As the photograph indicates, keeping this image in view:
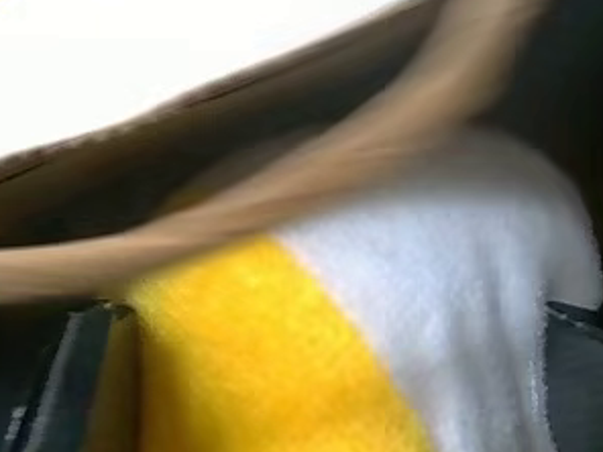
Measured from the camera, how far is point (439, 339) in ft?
0.294

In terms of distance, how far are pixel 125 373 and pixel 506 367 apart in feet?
0.145

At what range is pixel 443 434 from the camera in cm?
9.0

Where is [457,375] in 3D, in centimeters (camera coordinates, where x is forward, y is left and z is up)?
(9.1, -1.7, -1.7)

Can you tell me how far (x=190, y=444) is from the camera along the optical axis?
8.7cm

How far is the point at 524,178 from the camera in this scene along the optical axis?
0.325 ft

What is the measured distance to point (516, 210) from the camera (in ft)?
0.323

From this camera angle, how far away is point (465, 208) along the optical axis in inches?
3.76

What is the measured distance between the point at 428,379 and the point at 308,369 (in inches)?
0.54

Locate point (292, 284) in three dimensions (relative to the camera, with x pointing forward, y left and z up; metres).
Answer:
(0.086, 0.001, -0.006)

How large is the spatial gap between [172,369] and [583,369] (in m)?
0.044

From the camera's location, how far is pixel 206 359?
8.6 centimetres

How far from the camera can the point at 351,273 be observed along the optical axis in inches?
3.43

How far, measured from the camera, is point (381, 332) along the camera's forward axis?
0.285 ft

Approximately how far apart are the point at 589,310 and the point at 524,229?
12mm

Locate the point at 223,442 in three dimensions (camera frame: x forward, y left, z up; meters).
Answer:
(0.086, 0.009, -0.024)

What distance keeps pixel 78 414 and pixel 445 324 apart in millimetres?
42
